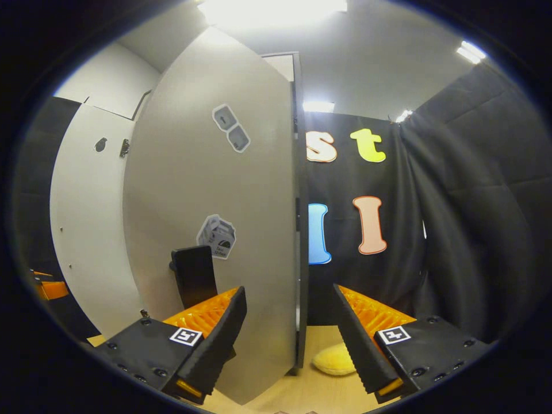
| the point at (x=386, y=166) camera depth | 805 millimeters |
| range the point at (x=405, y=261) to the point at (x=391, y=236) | 159 millimeters |
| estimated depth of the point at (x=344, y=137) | 889 millimeters |
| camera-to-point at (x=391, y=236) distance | 709 millimeters |
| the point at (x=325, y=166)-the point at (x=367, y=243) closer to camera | the point at (x=367, y=243) |
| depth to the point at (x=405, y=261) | 661 millimeters |
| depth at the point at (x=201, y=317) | 89 millimeters |
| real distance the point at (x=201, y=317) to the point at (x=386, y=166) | 997 millimeters |
